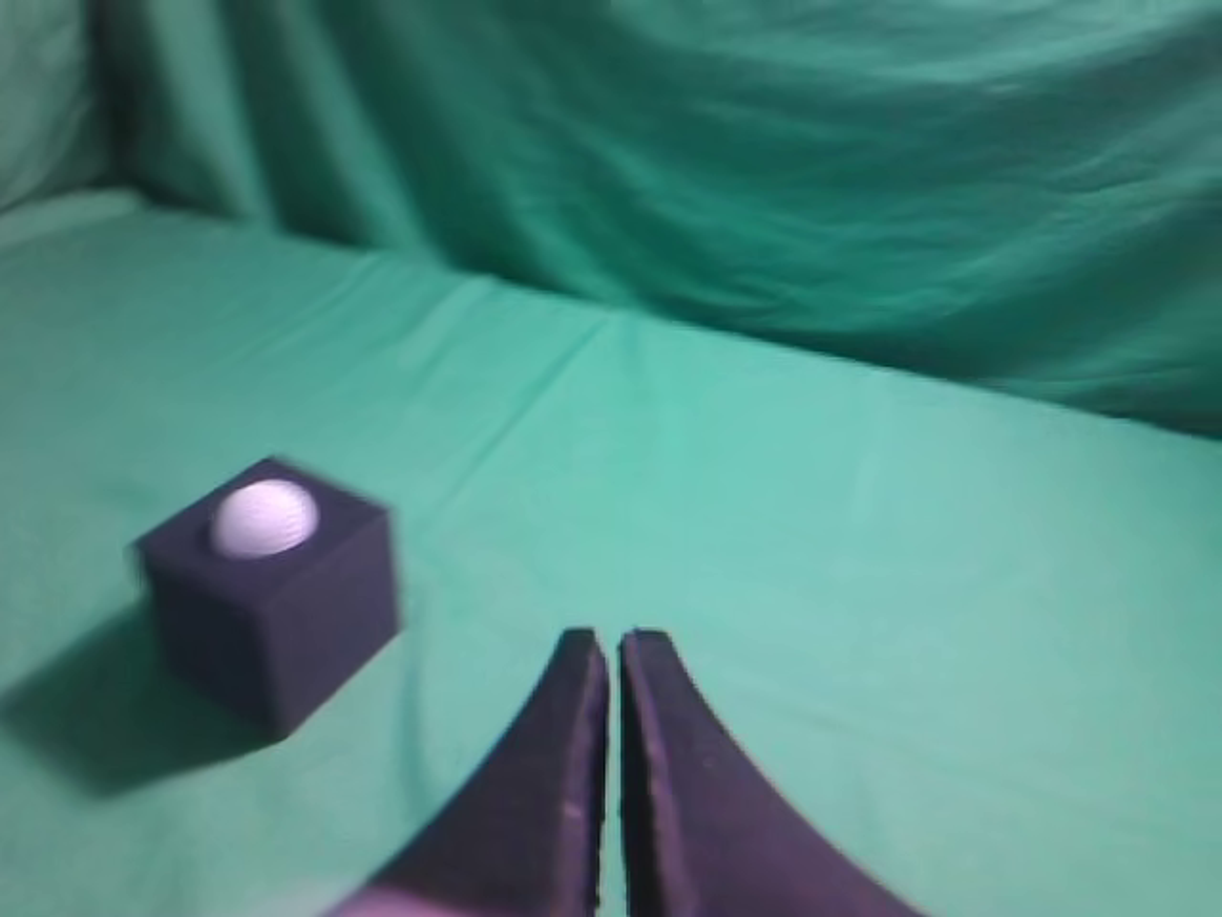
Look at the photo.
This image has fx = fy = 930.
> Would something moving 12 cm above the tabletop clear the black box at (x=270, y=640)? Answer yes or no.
Yes.
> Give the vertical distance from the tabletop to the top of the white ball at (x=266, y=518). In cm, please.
9.6
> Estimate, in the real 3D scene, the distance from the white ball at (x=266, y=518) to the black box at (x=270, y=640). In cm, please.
5.3
